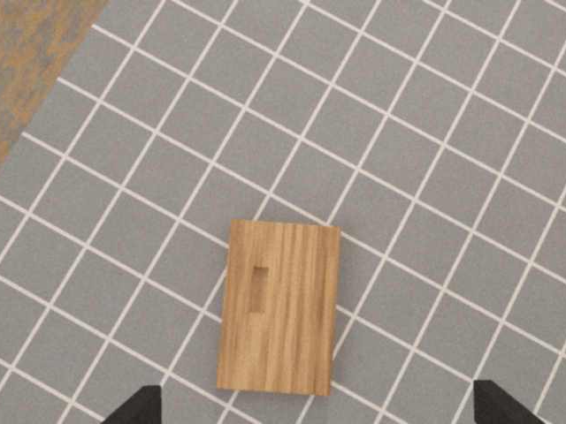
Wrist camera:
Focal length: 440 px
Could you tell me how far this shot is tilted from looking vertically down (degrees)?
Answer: 7
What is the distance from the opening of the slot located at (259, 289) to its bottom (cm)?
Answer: 0.3
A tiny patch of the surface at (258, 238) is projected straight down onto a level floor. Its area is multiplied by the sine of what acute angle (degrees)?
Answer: 90
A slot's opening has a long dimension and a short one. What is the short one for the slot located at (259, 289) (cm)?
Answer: 0.8
